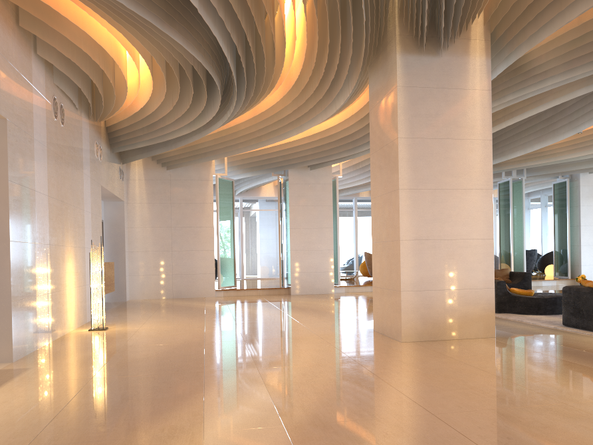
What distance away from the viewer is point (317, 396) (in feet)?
14.6

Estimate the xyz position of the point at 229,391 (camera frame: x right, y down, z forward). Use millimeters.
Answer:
(-538, 1359, 4708)

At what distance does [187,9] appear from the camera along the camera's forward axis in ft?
22.6

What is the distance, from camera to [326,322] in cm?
940

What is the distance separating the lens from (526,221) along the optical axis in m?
25.8

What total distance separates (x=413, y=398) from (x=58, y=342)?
17.7ft

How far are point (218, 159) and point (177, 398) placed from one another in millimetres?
13561

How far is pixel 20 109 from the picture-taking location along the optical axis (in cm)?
707

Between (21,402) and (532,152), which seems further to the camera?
(532,152)

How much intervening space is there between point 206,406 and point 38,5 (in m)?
5.23

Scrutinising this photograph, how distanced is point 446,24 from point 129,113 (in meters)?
6.98

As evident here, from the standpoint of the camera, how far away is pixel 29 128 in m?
7.41

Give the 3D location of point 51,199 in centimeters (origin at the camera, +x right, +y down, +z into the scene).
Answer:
(-333, -30, 831)

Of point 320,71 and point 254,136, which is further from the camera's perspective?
point 254,136

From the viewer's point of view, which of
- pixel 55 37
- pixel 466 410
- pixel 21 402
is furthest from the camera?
pixel 55 37

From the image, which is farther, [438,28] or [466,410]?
[438,28]

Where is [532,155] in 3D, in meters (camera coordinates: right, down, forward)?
(6.47, -1.82, 15.92)

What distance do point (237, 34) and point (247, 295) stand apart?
10.3 m

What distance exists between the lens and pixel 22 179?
7.06 metres

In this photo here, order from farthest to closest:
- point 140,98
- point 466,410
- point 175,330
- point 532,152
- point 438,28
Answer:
point 532,152 → point 140,98 → point 175,330 → point 438,28 → point 466,410

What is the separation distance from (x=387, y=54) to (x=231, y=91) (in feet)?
9.96

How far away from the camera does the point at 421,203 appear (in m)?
7.20

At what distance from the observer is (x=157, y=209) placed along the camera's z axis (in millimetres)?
16414
